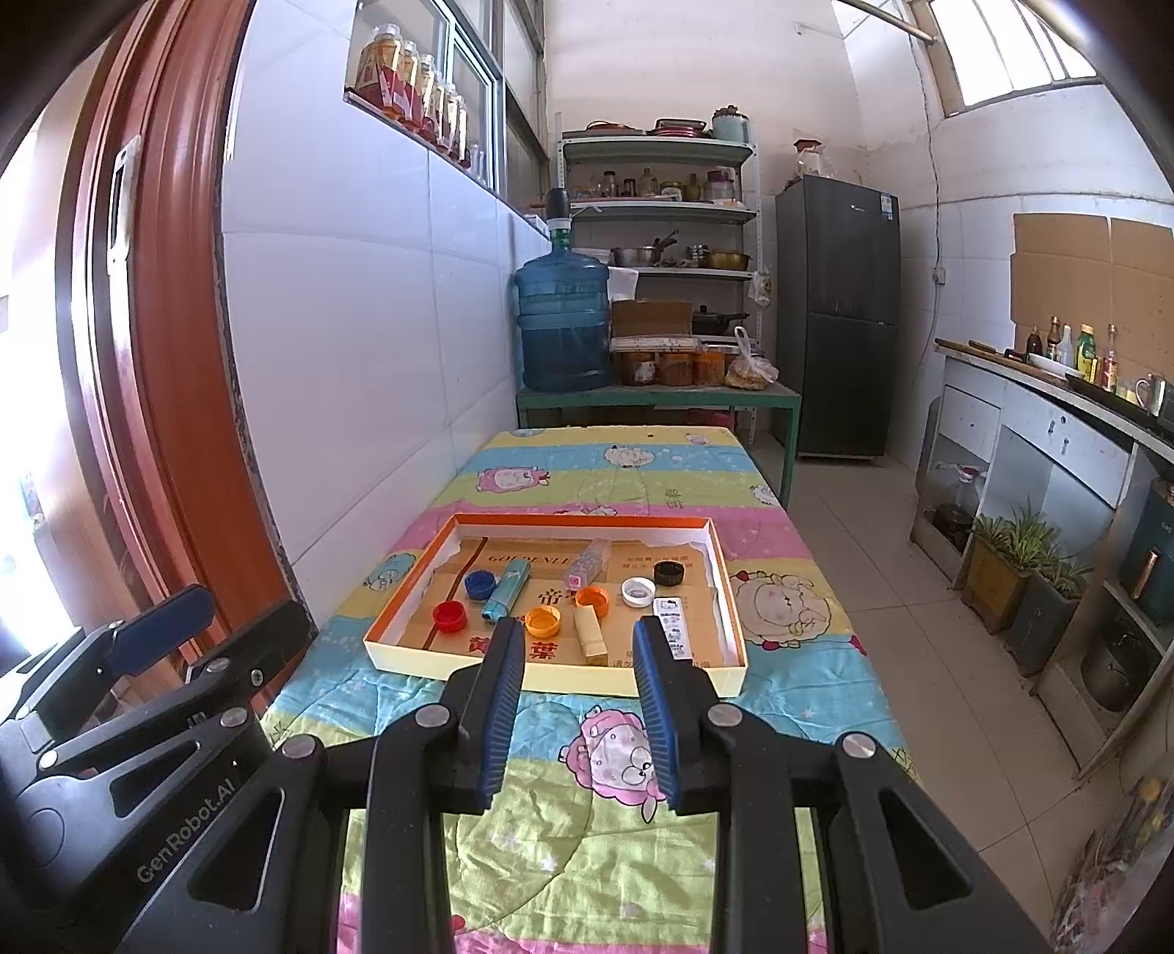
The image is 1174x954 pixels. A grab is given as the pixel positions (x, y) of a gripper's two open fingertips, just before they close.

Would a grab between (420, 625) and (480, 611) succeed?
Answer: Yes

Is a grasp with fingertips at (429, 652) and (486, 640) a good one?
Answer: No

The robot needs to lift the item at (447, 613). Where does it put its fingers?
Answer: [[424, 628], [478, 615]]

